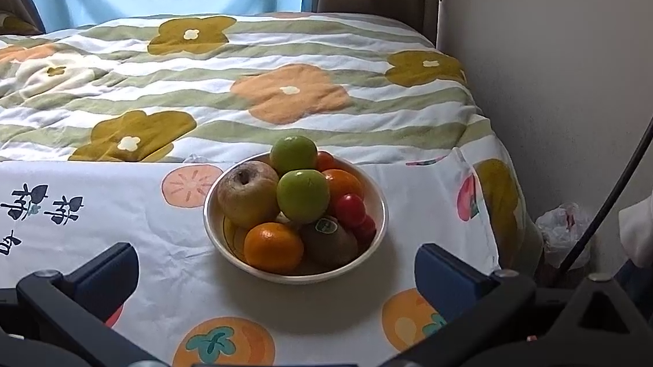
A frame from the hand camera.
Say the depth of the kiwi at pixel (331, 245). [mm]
423 mm
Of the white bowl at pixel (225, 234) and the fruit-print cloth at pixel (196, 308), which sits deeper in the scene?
the white bowl
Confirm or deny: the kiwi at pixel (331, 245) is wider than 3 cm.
yes
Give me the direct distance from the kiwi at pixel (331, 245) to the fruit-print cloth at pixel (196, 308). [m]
0.150 m
